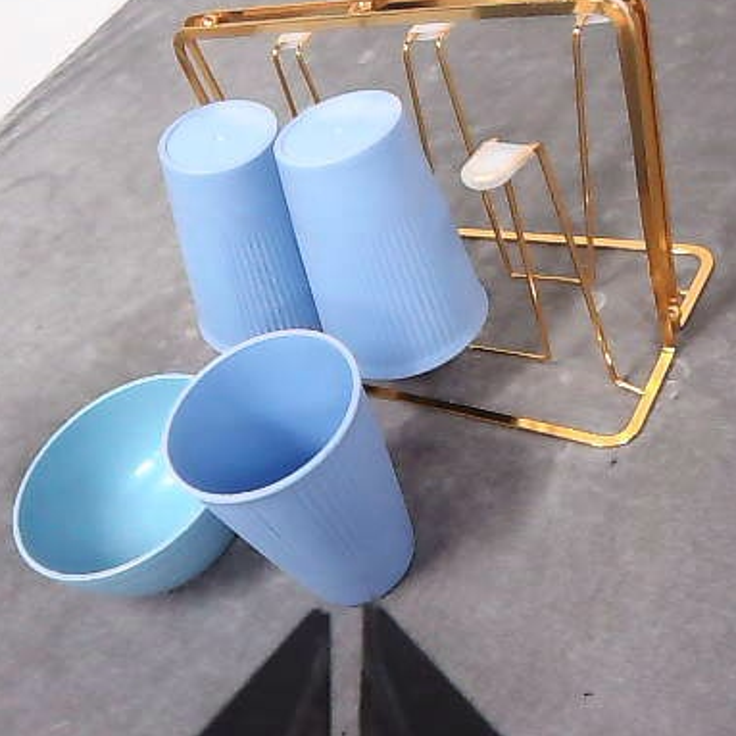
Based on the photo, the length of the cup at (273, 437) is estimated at 12.0 cm.
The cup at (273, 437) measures 7.2 cm across.
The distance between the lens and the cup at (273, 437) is 37.7 cm.
